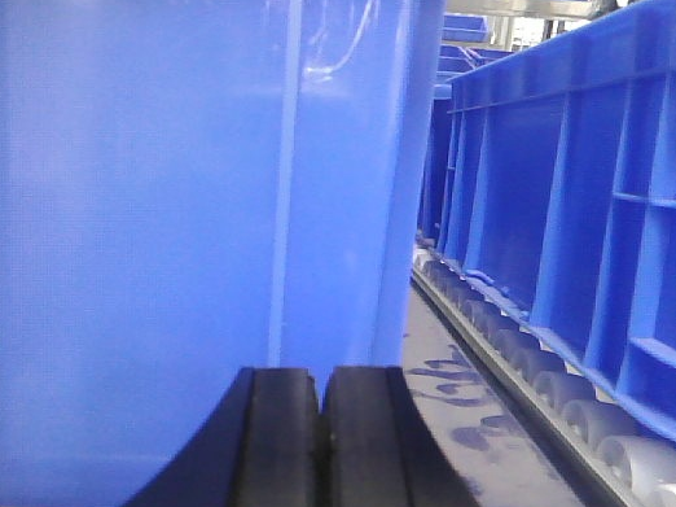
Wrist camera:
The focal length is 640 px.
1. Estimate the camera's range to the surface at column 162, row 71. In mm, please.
About 165 mm.
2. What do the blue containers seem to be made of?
They seem to be made of plastic.
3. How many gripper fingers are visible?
Two gripper fingers are visible.
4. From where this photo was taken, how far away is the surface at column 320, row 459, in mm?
About 84 mm.
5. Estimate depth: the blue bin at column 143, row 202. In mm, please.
About 173 mm.
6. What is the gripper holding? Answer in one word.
Nothing
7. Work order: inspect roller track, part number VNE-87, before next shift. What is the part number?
VNE-87
